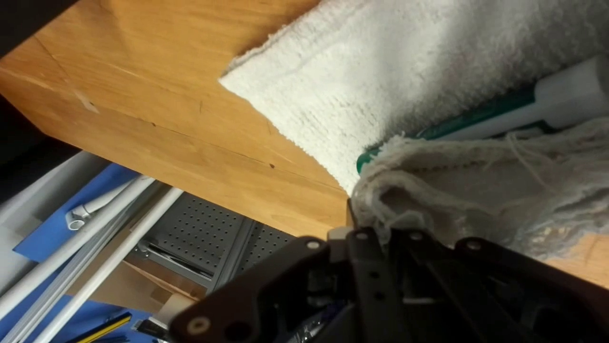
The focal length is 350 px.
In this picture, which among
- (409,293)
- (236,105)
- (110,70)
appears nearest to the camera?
(409,293)

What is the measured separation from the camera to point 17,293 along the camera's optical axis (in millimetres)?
759

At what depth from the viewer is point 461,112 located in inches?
6.63

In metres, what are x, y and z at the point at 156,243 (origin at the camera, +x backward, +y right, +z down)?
(-1.065, -0.456, 0.213)

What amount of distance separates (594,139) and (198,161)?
1.094ft

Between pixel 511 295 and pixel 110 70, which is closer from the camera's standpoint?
pixel 511 295

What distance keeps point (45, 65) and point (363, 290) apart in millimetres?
403

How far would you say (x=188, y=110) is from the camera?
29.7 cm

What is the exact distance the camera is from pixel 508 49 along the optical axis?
0.140 m

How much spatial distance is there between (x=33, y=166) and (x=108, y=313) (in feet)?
3.786

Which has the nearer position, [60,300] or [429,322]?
[429,322]

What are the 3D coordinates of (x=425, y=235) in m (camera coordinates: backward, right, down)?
(-0.127, 0.044, 0.023)

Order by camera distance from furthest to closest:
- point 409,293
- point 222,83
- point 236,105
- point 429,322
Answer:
point 236,105 > point 222,83 > point 409,293 > point 429,322

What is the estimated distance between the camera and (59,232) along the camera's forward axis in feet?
3.696

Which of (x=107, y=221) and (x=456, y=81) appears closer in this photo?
(x=456, y=81)

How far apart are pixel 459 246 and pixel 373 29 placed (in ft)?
0.324

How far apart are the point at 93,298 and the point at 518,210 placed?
5.346 feet

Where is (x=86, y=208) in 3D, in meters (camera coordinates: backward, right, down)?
(-1.129, -0.711, 0.114)

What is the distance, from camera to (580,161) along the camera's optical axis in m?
0.134

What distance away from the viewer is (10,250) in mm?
1048

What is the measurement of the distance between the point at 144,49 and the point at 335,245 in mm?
212

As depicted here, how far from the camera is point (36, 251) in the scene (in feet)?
3.568

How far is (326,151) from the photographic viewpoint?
23.1 centimetres
